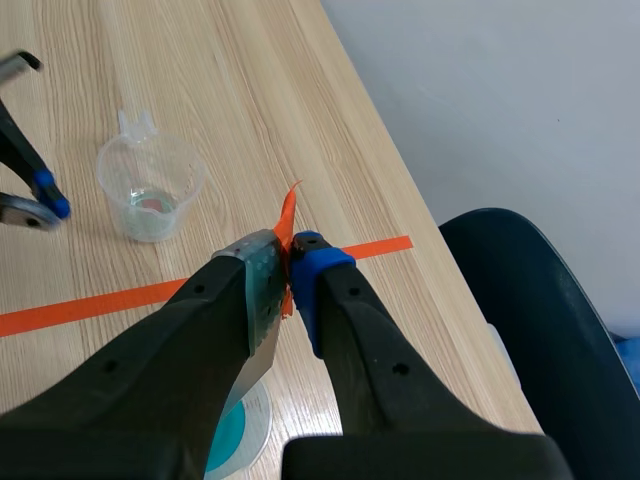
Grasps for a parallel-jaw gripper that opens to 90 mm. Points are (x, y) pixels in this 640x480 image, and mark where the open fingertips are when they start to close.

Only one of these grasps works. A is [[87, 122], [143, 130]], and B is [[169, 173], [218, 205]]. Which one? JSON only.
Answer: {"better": "B", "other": "finger_hits_object"}

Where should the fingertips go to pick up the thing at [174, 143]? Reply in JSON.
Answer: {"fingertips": [[168, 195], [212, 225]]}

